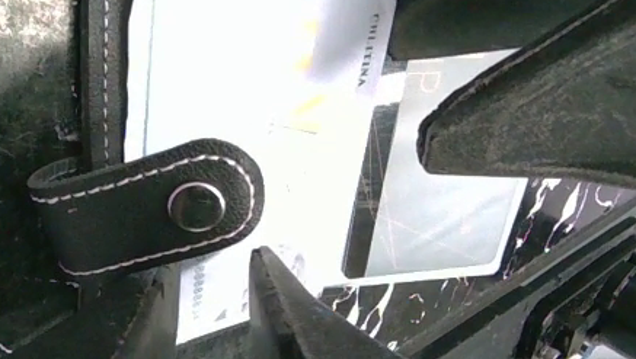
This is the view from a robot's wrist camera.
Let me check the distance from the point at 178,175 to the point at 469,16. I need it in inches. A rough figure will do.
~3 in
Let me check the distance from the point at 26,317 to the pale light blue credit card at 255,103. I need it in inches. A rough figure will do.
~3 in
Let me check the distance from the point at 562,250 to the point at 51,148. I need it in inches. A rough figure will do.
~13 in
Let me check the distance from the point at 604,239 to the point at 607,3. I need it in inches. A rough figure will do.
~13 in
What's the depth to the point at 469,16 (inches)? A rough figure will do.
~6 in
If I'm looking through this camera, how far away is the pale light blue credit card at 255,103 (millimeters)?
~139 mm
